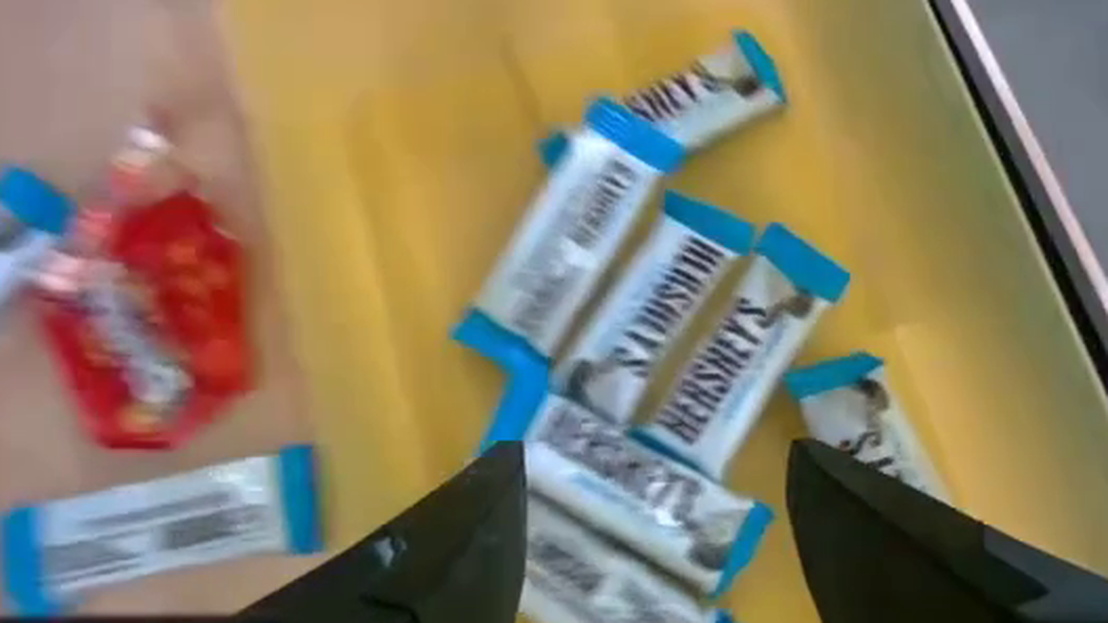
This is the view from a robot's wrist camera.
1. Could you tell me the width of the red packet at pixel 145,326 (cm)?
6.4
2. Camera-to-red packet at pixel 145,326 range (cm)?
21.9
